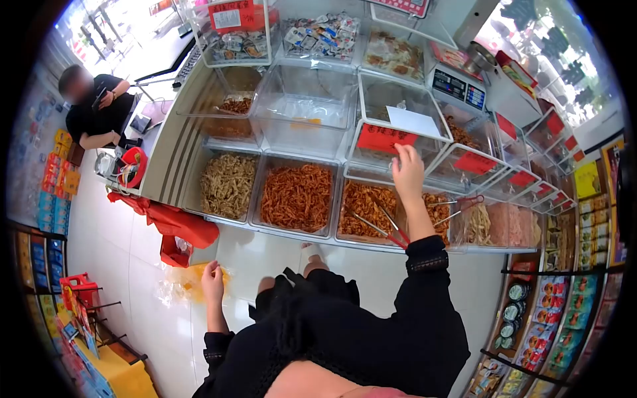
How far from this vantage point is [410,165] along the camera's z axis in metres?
0.42

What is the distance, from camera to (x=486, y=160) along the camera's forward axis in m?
0.51

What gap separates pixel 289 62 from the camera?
24.25 inches

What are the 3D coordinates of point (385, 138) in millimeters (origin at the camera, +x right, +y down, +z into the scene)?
(182, -159, 539)

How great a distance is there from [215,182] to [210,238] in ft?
1.24

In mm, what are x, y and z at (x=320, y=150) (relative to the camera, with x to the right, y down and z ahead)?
(-1, -172, 765)

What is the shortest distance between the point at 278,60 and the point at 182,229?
80.5cm

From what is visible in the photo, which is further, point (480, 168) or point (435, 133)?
point (480, 168)

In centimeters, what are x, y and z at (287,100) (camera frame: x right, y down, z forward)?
(-14.6, -41.9, 82.8)

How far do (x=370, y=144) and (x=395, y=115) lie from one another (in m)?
0.12

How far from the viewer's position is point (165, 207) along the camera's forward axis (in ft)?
2.20

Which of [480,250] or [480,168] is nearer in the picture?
[480,168]

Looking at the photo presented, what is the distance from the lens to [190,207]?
0.70 meters

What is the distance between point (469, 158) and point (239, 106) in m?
0.91

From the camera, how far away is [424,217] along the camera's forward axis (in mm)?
403

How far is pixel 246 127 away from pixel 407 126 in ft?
1.94

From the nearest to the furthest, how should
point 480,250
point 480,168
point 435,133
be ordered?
1. point 435,133
2. point 480,168
3. point 480,250

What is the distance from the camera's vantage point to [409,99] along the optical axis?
2.414 feet

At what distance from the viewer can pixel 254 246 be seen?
1.57 metres

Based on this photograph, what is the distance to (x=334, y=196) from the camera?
2.393ft

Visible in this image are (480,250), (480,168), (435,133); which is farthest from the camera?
(480,250)

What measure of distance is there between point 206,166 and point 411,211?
0.78 meters
